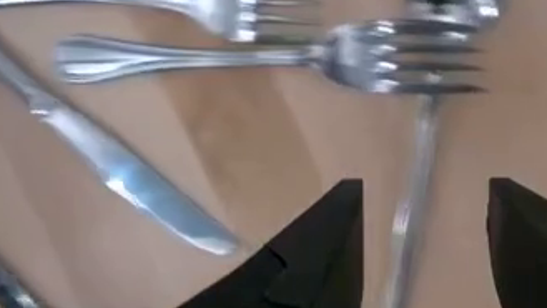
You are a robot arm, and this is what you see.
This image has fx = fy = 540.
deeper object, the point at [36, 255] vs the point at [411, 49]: The point at [36, 255].
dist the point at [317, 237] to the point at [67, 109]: 8.4 inches.
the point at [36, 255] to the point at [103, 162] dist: 2.5 inches.
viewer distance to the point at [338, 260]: 2.9 inches.
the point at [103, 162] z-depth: 10.4 inches.
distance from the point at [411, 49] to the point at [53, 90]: 6.5 inches.
